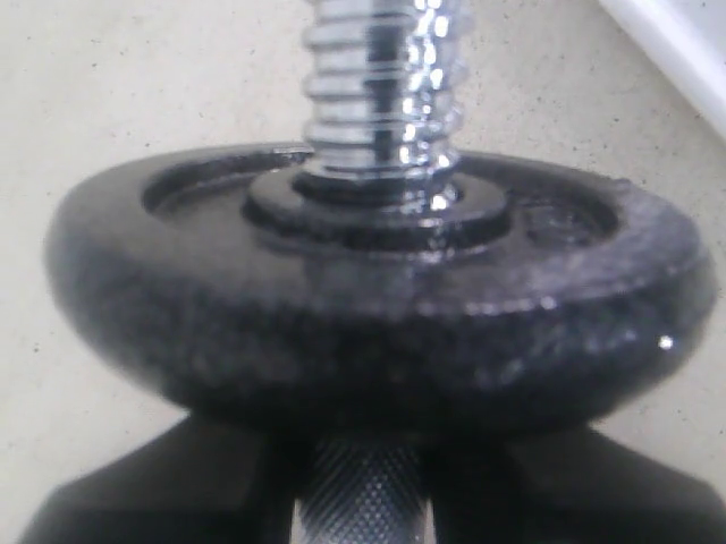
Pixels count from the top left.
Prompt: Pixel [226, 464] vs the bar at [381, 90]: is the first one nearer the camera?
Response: Yes.

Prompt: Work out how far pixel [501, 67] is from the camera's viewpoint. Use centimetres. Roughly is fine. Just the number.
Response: 19

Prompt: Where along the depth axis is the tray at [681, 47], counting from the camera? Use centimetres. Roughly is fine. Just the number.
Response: 16

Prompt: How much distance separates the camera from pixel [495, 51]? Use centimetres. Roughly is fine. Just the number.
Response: 19

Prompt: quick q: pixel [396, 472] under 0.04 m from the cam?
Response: No.

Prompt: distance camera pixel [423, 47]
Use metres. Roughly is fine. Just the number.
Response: 0.09

